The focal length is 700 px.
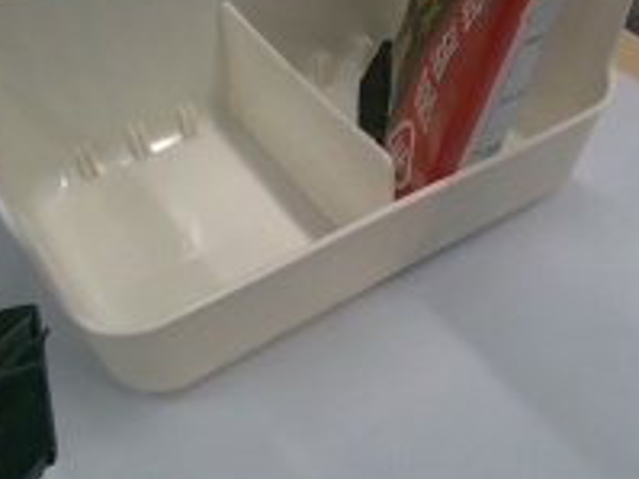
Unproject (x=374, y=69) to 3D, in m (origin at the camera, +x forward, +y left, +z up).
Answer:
(0.365, -0.028, 0.087)

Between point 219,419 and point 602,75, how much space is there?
199 millimetres

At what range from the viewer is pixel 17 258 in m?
0.29

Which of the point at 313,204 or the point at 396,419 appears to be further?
the point at 313,204

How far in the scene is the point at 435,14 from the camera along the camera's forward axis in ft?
0.87

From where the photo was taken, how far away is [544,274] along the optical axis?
277 millimetres

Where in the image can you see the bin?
(175, 303)

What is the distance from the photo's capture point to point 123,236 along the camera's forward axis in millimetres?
294

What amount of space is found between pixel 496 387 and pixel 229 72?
0.611 ft

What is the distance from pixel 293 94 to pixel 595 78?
122 millimetres

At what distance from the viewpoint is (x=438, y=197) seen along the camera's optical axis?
24.3 centimetres

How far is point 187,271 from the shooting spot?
0.28m

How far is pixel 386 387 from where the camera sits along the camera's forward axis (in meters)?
0.24

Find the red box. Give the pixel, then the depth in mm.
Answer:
[480,40], 214 mm

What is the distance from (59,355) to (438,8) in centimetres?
18.9

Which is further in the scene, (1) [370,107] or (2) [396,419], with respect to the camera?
(1) [370,107]

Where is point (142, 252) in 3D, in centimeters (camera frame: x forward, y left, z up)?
(28.8, 7.3, -0.6)

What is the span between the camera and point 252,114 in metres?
0.32

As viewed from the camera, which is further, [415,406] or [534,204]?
[534,204]
